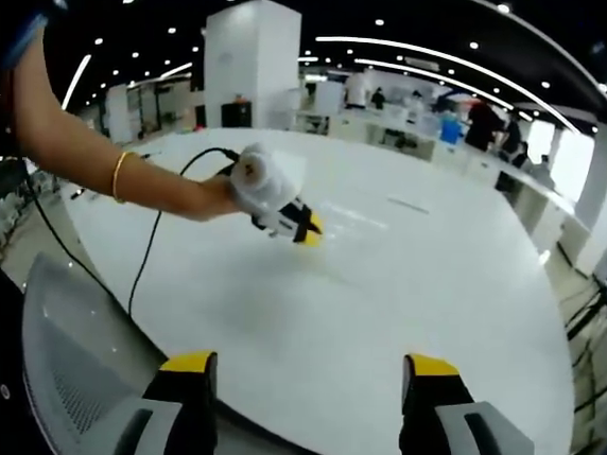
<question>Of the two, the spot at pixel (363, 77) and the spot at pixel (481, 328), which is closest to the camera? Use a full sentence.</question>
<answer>In this photo, of the spot at pixel (363, 77) and the spot at pixel (481, 328), the one closer to the camera is the spot at pixel (481, 328).</answer>
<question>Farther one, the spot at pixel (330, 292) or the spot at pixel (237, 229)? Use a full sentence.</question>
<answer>Of the spot at pixel (330, 292) and the spot at pixel (237, 229), the more distant from the viewpoint is the spot at pixel (237, 229).</answer>
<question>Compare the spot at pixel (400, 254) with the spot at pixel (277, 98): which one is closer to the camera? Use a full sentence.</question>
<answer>For the spot at pixel (400, 254) versus the spot at pixel (277, 98), closer to the camera is the spot at pixel (400, 254).</answer>
